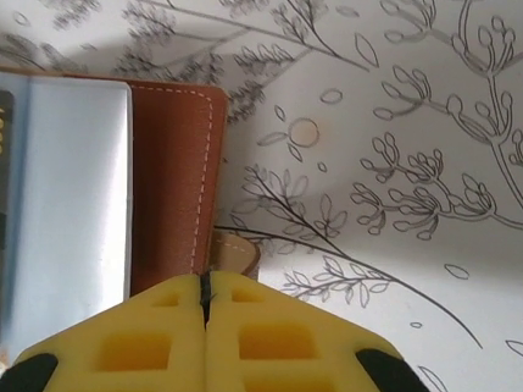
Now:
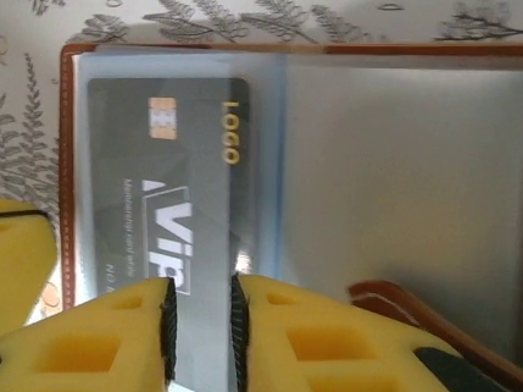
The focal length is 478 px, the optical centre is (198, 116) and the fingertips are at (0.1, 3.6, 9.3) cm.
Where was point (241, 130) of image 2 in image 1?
[5, 129]
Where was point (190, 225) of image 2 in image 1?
out of view
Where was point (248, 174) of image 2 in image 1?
[8, 162]
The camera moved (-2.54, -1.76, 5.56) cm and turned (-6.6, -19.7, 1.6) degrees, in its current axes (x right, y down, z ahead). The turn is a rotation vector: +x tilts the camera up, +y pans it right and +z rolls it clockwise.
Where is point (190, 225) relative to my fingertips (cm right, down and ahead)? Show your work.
In image 1: out of view, so can't triangulate
Depth ≈ 12.6 cm
Right of the camera = (x - centre x) · depth / focal length = (190 - 198) · 12.6 / 478 = -0.2 cm
Down from the camera = (y - centre y) · depth / focal length = (225 - 116) · 12.6 / 478 = 2.9 cm
From the fingertips = (right, down, depth) - fingertips = (-0.2, 2.9, 12.6) - (0.1, 3.6, 9.3) = (-0.3, -0.7, 3.3) cm
Between the fingers? no
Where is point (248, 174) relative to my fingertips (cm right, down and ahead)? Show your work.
In image 1: (8, 162)
Lens distortion: small
With the camera's turn undone = (8, 162) rotated by (6.6, 19.7, -1.6) degrees = (183, 108)
Parallax in y = 108 - 174 = -66 px
Pixels from centre = 108 - 116 = -8 px
Depth = (focal length · move down - pixels from centre · move ahead) / parallax = (478 · (-1.76) - (-8) · 5.56) / (-66) = (-841.28 - (-44.48)) / (-66) = -796.8 / (-66) = 12.1 cm
Right of the camera = (x - centre x) · depth / focal length = (248 - 198) · 12.1 / 478 = 1.3 cm
Down from the camera = (y - centre y) · depth / focal length = (174 - 116) · 12.1 / 478 = 1.5 cm
From the fingertips = (right, down, depth) - fingertips = (1.3, 1.5, 12.1) - (0.1, 3.6, 9.3) = (1.2, -2.1, 2.8) cm
Between the fingers? no
